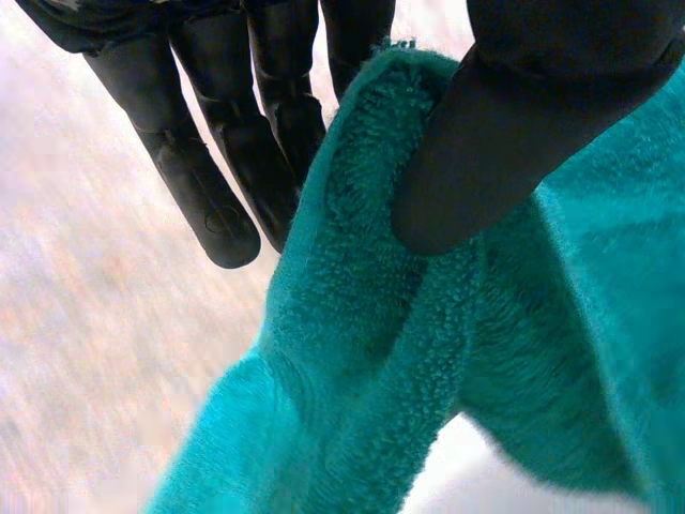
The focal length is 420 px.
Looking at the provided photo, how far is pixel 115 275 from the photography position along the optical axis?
595mm

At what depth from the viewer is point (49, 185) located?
23.22 inches

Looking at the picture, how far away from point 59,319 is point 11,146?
10.00 inches

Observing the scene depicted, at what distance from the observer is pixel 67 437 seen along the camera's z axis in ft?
1.820

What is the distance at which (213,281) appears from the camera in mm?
625

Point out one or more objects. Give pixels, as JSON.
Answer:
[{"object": "towel", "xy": [407, 354]}]

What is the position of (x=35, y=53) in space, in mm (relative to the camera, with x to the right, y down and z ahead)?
(-448, -303, 608)

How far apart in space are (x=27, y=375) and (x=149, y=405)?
16.0cm

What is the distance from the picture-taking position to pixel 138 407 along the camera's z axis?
0.579m

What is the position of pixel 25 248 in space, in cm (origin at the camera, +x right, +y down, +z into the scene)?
(-43.8, -1.6, 57.2)

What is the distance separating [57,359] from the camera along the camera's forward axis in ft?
1.850

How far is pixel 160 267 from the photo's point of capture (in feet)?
2.002

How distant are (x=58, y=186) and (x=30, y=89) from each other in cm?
14.9

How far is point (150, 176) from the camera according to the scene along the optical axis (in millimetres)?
624

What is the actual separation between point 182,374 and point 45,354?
0.179 metres
